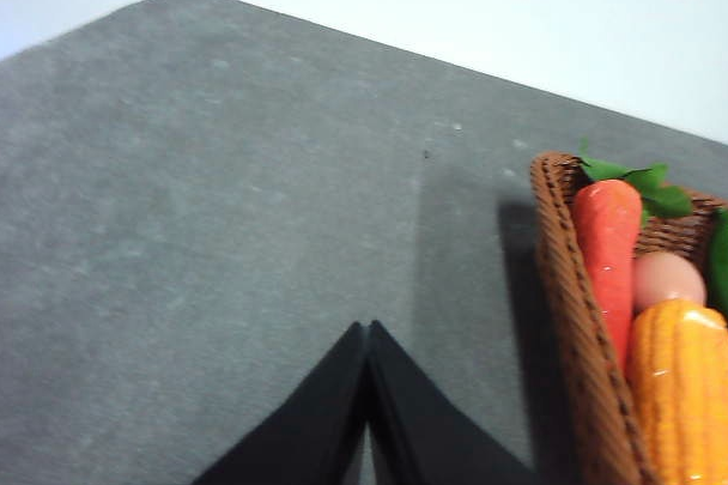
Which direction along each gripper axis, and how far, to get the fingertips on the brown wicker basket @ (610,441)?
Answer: 84 mm right, 73 mm down, 45 mm forward
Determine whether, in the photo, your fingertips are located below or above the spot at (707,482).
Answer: above
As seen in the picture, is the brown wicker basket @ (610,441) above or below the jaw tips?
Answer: below
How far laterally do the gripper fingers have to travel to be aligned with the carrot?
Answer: 144 mm right
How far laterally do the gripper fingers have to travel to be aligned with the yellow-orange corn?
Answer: 142 mm right
